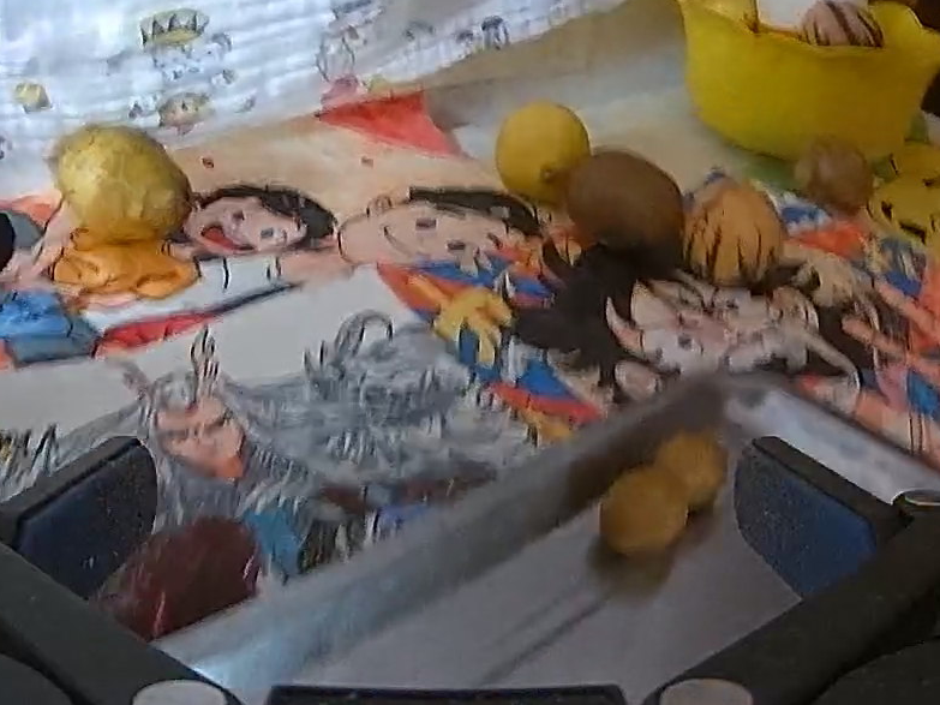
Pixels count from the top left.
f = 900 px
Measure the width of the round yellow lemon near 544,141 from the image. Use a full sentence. In reality, the round yellow lemon near 544,141 is 0.047 m wide.
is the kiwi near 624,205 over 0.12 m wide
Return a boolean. false
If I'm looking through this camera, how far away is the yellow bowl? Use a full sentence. The yellow bowl has a depth from the camera of 0.536 m.
